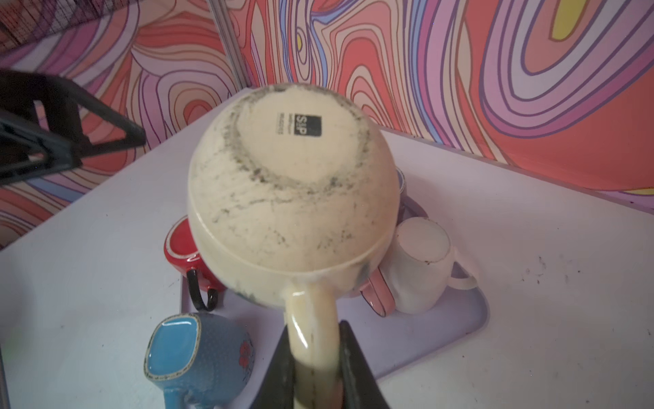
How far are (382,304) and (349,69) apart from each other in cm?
48.5

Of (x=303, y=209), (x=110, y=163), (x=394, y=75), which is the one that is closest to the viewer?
(x=303, y=209)

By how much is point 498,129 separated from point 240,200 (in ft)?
1.680

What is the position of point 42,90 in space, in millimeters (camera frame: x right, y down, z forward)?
(-220, -87, 185)

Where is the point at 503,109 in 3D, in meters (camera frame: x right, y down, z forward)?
(0.328, -0.152, 0.392)

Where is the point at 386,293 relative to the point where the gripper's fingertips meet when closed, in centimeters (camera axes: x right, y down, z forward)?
(8.0, 4.1, 15.4)

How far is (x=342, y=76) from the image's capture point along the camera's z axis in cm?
55.4

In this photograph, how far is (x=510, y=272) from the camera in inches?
11.96

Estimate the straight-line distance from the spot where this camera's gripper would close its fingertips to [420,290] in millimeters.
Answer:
191

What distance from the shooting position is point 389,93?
504 millimetres

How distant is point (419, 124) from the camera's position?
0.502m

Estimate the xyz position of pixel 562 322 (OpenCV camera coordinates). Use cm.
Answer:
(28.8, 12.9, 26.4)

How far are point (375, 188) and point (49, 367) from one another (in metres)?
0.499

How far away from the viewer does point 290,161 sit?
7.7 centimetres

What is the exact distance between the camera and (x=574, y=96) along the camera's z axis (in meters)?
0.332

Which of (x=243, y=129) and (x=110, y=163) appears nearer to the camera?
(x=243, y=129)

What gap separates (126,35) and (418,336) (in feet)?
2.657

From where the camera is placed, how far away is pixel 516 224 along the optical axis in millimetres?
343

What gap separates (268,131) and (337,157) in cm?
2.6

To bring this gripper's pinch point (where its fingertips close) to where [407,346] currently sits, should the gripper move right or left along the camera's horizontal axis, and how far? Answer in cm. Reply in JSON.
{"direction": "right", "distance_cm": 11.1}

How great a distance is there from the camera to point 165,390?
197 mm

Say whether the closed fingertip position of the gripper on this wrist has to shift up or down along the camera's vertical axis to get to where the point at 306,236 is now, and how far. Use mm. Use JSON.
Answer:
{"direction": "up", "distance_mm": 41}

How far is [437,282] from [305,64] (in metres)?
0.575

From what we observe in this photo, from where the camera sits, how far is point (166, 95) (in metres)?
0.644

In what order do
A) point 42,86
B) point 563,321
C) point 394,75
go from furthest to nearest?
point 394,75, point 563,321, point 42,86

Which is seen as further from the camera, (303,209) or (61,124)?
(61,124)

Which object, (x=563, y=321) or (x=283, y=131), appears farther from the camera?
(x=563, y=321)
